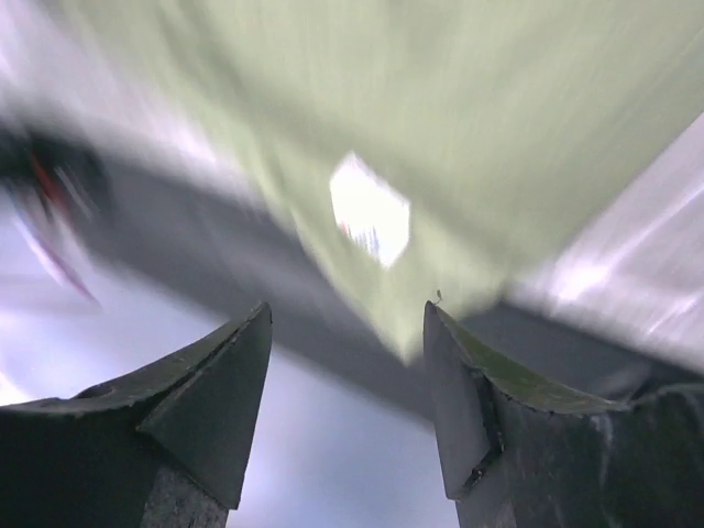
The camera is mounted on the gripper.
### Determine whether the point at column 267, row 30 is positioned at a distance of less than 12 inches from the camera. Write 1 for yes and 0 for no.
1

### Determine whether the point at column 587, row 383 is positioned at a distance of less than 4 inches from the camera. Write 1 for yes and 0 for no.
0

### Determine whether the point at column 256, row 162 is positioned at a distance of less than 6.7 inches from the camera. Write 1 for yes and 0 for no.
0

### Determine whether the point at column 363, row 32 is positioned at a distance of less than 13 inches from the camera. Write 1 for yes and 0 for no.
1

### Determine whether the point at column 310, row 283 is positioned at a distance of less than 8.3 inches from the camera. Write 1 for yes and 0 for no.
0

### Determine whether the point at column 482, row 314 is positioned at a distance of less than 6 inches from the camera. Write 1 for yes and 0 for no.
0

